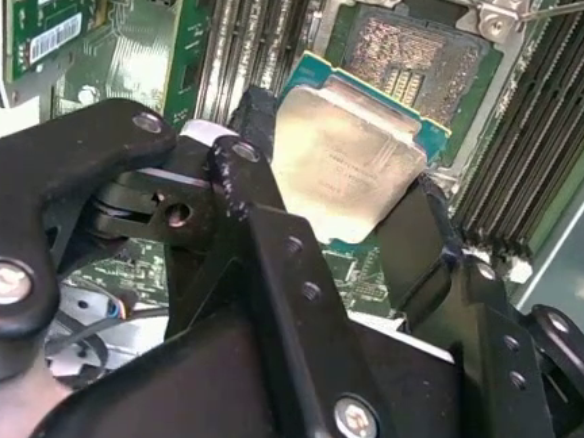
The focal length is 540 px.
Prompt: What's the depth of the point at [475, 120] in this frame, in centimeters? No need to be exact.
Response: 21

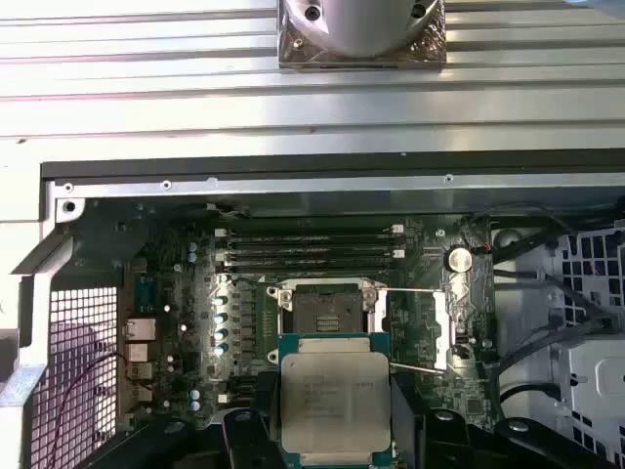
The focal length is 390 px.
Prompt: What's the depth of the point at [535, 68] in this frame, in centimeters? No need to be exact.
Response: 36

